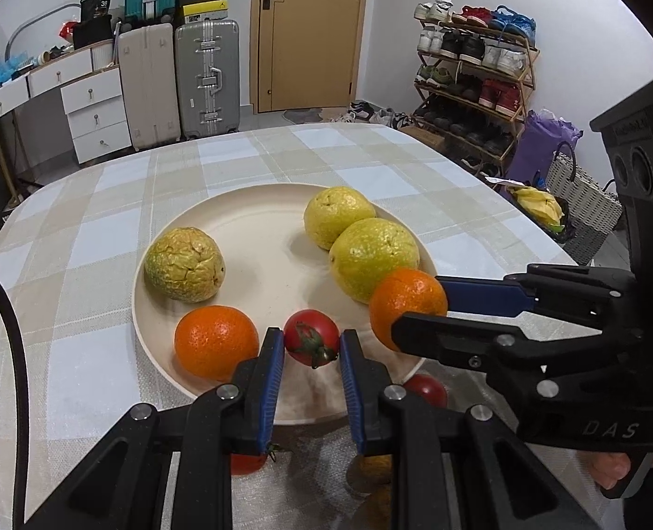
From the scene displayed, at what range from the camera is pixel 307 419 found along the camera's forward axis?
11.1cm

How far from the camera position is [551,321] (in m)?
0.192

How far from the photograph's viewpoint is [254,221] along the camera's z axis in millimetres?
233

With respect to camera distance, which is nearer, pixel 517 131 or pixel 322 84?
pixel 517 131

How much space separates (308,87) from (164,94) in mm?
1250

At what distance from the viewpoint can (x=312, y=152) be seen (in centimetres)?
36.8

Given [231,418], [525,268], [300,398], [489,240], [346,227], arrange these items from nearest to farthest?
1. [231,418]
2. [300,398]
3. [346,227]
4. [525,268]
5. [489,240]

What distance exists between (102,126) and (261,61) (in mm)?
1235

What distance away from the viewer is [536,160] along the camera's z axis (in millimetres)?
925

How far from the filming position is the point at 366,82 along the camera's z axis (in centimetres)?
213.6

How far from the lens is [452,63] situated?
1.211 m

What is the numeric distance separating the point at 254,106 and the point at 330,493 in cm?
234.8

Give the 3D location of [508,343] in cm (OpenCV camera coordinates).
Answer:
(6.2, 2.6, 8.0)

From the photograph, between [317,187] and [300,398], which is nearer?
[300,398]

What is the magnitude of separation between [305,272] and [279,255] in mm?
25

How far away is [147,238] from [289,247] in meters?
0.130

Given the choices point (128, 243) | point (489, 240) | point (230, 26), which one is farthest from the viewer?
point (230, 26)

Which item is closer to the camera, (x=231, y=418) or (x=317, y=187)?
(x=231, y=418)

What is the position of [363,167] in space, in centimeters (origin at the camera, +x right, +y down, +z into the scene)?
(4.8, -12.4, 34.9)

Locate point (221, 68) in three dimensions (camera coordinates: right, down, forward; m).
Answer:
(-0.550, -1.066, 1.204)

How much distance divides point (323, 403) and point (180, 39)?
5.470ft

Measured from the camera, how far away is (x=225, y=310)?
0.427 feet

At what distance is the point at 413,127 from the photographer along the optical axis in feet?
4.792
